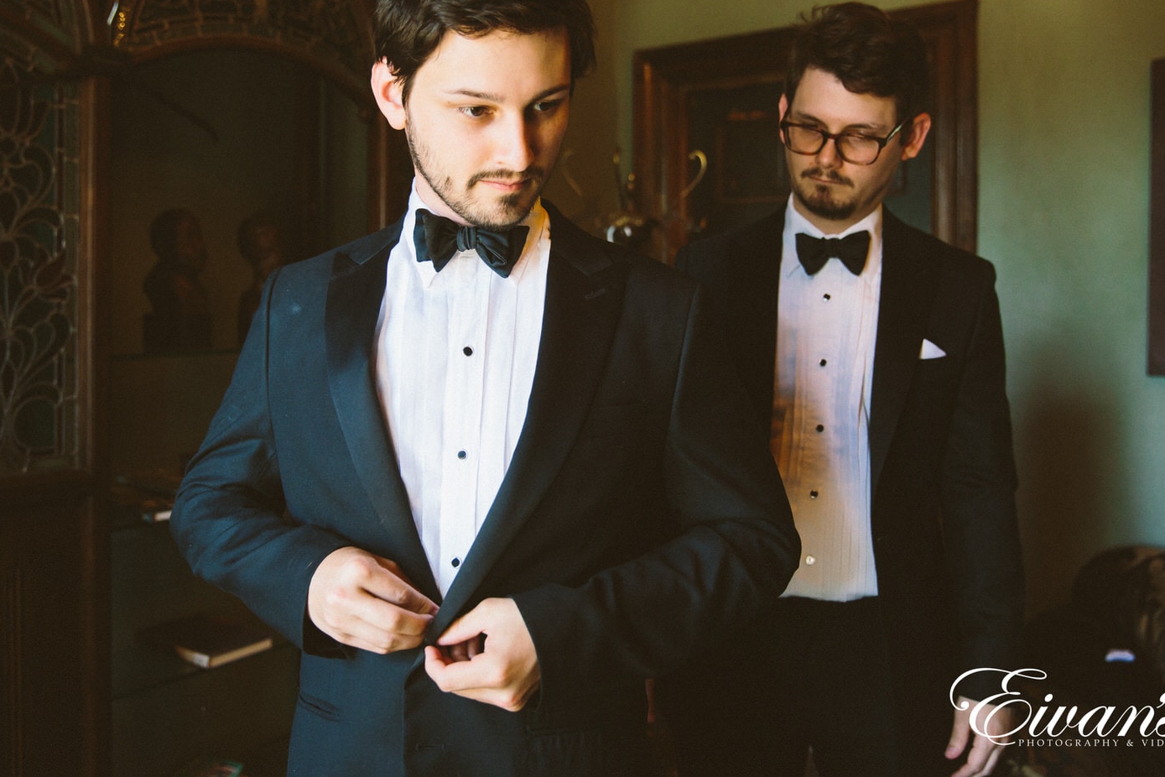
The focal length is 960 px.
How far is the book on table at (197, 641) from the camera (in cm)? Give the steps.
Opposite edges: (141, 630), (263, 651)
Actual span ≈ 32.1 cm
Span in the image = sqrt((263 - 141)^2 + (651 - 630)^2) = 124 px
Distance = focal length * actual span / span in the image = 960 * 32.1 / 124 = 248.5 cm
